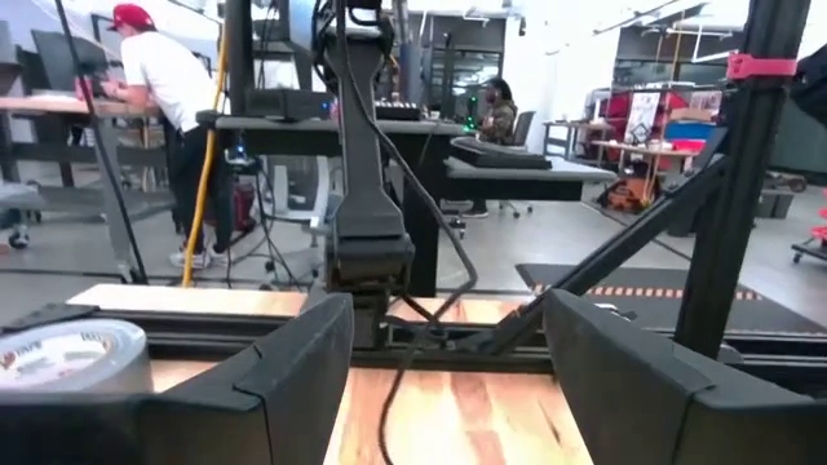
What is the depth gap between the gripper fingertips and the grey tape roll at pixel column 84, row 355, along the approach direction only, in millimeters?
206 millimeters
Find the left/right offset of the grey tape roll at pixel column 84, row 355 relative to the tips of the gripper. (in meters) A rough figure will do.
Left by 0.30 meters
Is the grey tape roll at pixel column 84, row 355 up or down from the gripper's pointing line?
Down
